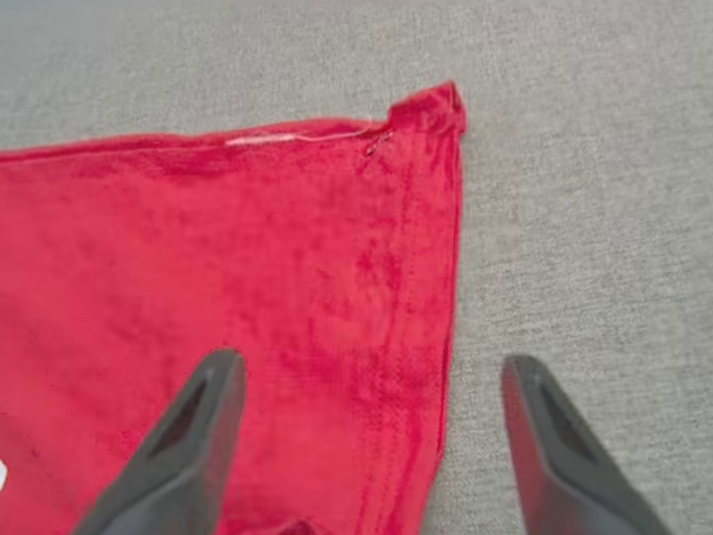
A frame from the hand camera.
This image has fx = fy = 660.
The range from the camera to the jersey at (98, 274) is 240 millimeters.
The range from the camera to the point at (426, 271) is 206 millimeters.
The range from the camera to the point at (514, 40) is 271 millimeters.
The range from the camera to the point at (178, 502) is 77 millimeters.
